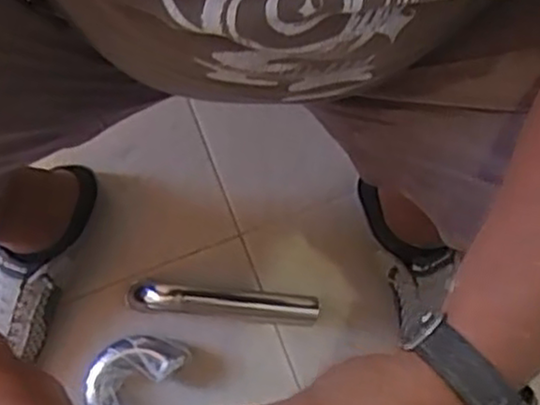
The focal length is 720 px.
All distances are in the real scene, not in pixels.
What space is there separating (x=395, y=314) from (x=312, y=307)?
9.1 centimetres

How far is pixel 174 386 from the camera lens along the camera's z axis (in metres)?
0.803

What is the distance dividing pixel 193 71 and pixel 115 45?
0.045 meters

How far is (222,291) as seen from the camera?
2.654 feet

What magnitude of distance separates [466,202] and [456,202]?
0.036 ft

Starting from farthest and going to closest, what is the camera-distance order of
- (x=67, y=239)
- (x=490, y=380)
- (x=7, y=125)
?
(x=67, y=239) > (x=7, y=125) > (x=490, y=380)

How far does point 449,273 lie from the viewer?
0.758 metres

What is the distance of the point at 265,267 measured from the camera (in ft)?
2.690

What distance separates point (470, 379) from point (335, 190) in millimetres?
526

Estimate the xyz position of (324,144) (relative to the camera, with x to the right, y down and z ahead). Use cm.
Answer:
(6.5, -6.8, 85.0)

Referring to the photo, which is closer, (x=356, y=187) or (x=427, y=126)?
(x=427, y=126)

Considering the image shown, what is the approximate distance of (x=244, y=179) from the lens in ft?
2.760

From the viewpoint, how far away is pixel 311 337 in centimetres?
80.4

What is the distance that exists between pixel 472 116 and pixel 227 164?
17.25 inches

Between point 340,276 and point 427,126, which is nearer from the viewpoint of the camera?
point 427,126

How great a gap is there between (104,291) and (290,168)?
0.253 m

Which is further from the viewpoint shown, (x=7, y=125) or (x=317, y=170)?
(x=317, y=170)

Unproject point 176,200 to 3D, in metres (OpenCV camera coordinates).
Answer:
(-0.107, -0.003, 0.827)

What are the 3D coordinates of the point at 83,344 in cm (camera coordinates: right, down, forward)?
(-20.3, 15.5, 78.3)

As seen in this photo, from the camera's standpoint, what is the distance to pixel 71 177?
0.756 meters

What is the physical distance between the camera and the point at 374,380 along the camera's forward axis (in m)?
0.315

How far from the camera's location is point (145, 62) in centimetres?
40.3

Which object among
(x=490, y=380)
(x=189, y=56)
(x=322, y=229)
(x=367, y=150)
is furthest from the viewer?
(x=322, y=229)
